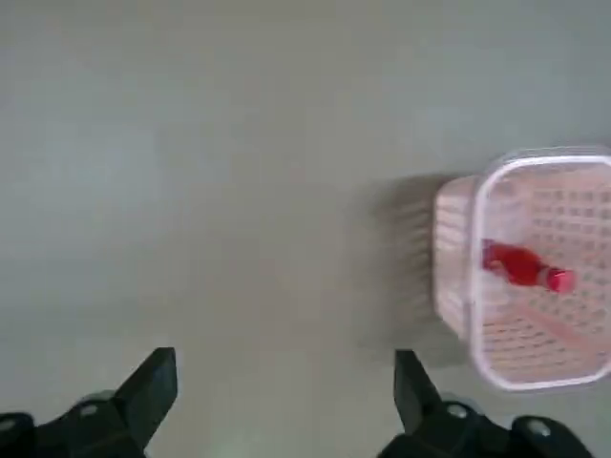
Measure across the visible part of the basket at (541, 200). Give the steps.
Real span ≈ 28.3 cm
Edges: (522, 151), (522, 389)
Apparent span = 389 − 151 = 238 px
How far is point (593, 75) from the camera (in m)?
0.576
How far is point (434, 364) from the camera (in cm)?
62.7
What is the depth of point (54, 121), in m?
0.528
